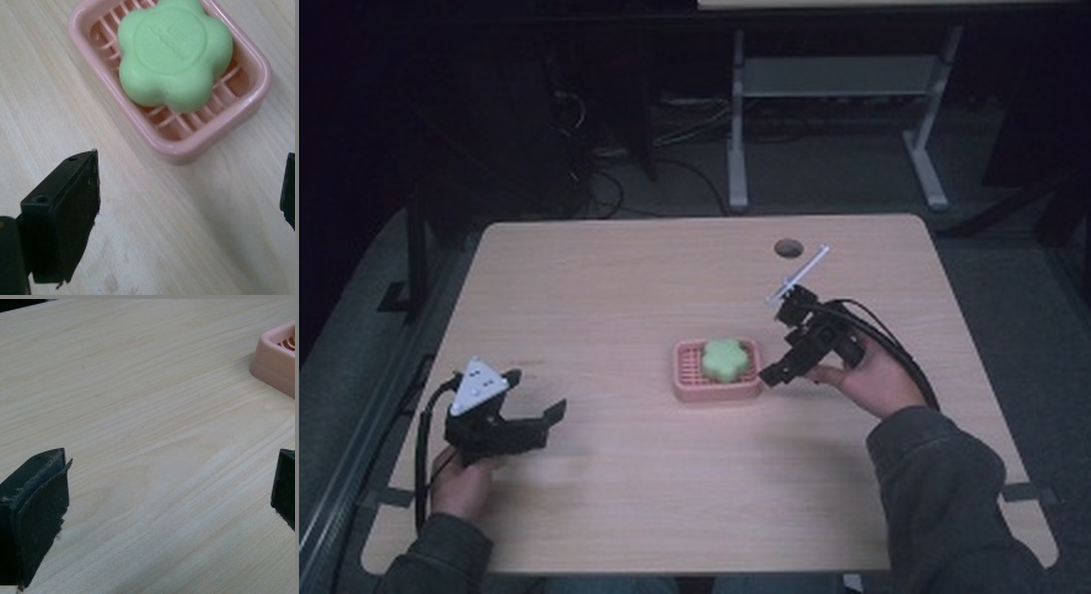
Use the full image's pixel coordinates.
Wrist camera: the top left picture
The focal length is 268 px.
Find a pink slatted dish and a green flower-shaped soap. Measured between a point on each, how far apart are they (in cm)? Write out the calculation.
Pink slatted dish: at (248, 97), depth ≈ 15.1 cm
Green flower-shaped soap: at (175, 52), depth ≈ 13.7 cm
Offset in the image plane ≈ 4.7 cm
Depth offset = 15.1 − 13.7 = 1.4 cm
Distance = √(offset in the image plane² + depth offset²) = √(4.7² + 1.4²) = 4.9 cm
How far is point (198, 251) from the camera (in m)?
0.170
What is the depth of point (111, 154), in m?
0.186
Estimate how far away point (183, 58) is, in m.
0.136
